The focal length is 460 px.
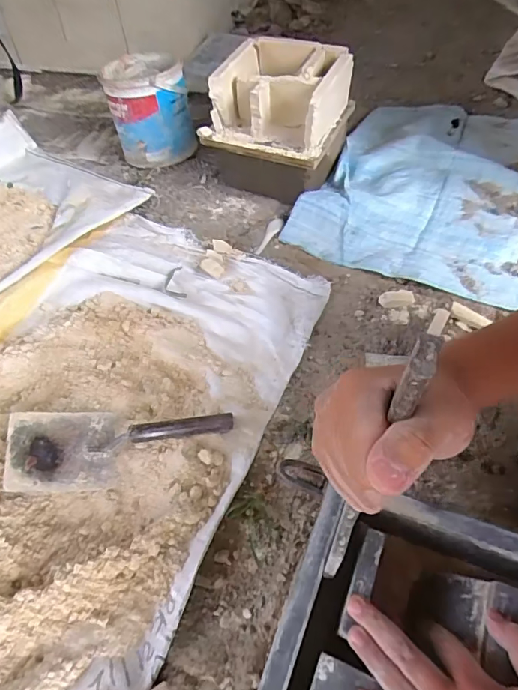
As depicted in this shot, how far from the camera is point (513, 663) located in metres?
0.355

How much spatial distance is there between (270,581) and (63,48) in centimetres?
152.4

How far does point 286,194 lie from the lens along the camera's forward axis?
40.39 inches

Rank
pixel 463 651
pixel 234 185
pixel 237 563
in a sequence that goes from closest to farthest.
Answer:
pixel 463 651, pixel 237 563, pixel 234 185

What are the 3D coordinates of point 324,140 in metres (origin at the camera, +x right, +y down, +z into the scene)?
(0.124, -0.392, 0.868)

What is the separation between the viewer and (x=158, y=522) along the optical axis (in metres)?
0.549

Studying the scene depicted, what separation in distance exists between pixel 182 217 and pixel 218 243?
0.474 ft

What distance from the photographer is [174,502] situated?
1.862ft

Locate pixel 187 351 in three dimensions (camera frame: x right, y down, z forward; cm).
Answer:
(-11.2, 1.0, 71.4)

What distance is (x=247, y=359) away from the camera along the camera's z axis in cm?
71.2

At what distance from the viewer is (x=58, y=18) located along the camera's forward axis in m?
1.226

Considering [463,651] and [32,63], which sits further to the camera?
[32,63]

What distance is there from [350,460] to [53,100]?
4.746ft

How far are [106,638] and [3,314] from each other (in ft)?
1.710

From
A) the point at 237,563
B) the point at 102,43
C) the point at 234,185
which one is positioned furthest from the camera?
the point at 102,43

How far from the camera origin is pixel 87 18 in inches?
48.18

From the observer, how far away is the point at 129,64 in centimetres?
98.4

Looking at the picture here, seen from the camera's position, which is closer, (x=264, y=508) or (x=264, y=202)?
(x=264, y=508)

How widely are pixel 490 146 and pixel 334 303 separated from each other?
569 mm

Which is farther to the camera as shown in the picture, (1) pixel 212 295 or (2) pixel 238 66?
(2) pixel 238 66

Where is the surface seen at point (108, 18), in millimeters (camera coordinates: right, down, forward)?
(-412, -894, 1230)

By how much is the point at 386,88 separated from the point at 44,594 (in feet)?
4.383

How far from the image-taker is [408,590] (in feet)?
1.552
